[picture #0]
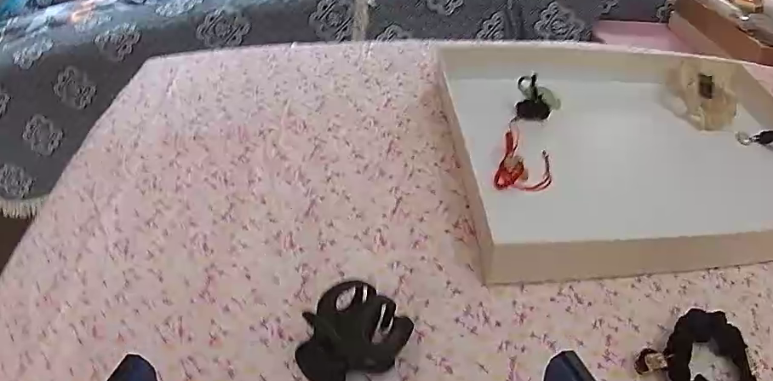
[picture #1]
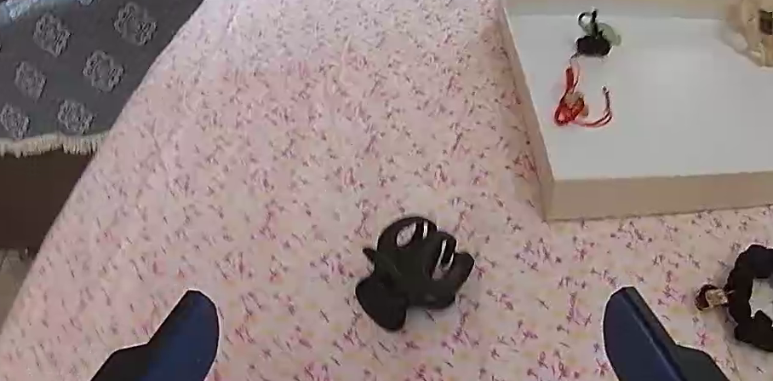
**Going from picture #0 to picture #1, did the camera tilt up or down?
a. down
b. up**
a

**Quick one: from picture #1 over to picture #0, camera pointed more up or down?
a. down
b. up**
b

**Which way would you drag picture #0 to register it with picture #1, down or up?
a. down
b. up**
b

